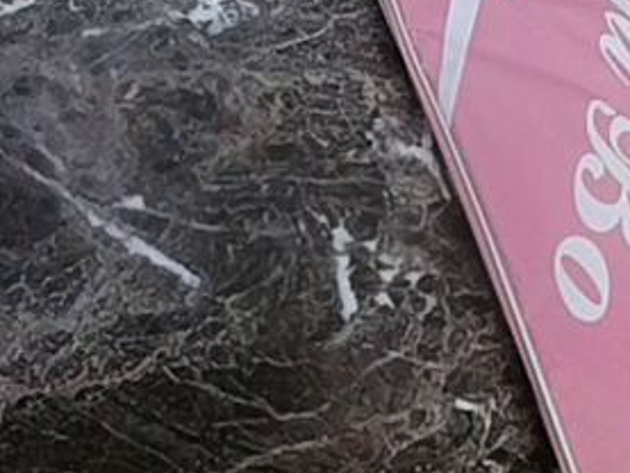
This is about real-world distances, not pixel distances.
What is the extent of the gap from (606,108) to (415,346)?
141 millimetres

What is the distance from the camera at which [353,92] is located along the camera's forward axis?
1.106ft

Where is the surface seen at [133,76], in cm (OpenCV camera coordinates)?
(-7.7, -6.7, 31.9)

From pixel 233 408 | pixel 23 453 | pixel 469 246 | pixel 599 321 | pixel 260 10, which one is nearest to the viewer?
pixel 23 453

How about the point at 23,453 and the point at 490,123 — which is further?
the point at 490,123

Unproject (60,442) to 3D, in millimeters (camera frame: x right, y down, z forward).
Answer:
(-80, 66, 234)

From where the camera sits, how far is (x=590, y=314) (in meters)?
0.274

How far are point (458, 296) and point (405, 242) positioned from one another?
29 mm

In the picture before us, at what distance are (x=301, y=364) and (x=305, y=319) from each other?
18 mm

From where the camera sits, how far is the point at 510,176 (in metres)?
0.301

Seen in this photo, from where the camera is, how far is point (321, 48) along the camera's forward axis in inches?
13.70

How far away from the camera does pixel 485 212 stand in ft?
0.959

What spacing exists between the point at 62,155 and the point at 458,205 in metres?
0.159

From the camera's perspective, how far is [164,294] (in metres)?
0.269

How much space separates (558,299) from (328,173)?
0.335 feet

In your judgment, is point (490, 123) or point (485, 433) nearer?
point (485, 433)

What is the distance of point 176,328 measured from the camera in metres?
0.263

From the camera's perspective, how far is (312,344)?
26.9 centimetres

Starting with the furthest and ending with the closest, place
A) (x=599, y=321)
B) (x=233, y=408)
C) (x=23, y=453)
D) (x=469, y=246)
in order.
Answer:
1. (x=469, y=246)
2. (x=599, y=321)
3. (x=233, y=408)
4. (x=23, y=453)

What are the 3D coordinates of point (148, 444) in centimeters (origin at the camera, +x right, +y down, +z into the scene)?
(-5.3, 6.7, 24.0)

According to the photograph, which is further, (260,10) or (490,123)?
(260,10)

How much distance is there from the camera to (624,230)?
28.9 centimetres

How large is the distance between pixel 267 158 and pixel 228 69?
5.0 centimetres
